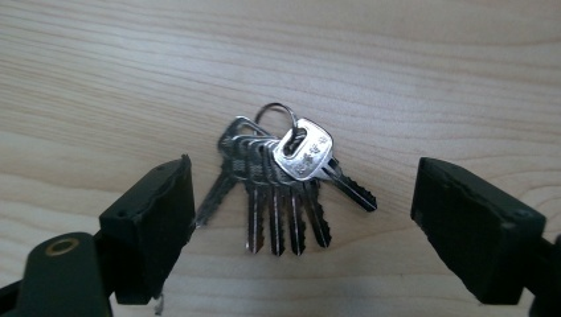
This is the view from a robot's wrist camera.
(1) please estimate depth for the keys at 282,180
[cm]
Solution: I'd say 12.8 cm.
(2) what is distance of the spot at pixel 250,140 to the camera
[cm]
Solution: Somewhere near 12.8 cm.
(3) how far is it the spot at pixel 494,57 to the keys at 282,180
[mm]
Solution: Looks like 109 mm.
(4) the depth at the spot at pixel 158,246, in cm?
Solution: Somewhere near 7.2 cm.
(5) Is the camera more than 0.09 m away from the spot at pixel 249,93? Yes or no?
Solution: Yes.
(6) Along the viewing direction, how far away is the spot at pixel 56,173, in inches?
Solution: I'd say 5.2 in.
